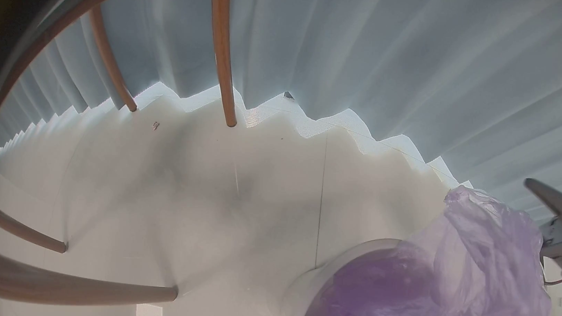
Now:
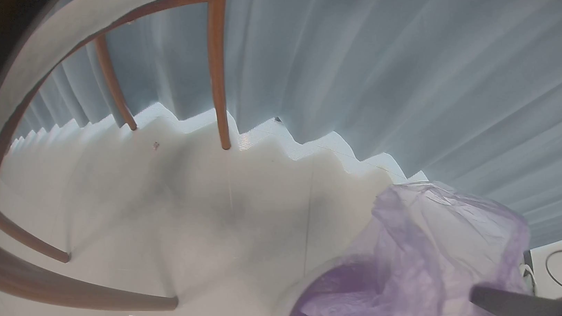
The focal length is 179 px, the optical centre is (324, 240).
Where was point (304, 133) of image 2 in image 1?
[316, 110]
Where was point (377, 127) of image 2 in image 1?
[397, 104]
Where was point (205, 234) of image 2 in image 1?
[208, 217]
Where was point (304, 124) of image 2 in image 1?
[316, 101]
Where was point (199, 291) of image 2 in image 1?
[201, 280]
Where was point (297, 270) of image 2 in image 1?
[308, 257]
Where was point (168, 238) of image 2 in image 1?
[168, 222]
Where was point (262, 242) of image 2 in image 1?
[270, 226]
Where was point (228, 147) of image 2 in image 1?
[233, 124]
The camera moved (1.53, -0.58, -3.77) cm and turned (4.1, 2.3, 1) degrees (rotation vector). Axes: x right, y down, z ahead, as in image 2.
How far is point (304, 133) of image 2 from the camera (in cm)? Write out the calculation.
In image 1: (316, 110)
Lens distortion: too large to triangulate
Estimated depth ≈ 44.3 cm
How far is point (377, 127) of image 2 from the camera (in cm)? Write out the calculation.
In image 1: (397, 104)
Lens distortion: too large to triangulate
Estimated depth ≈ 43.4 cm
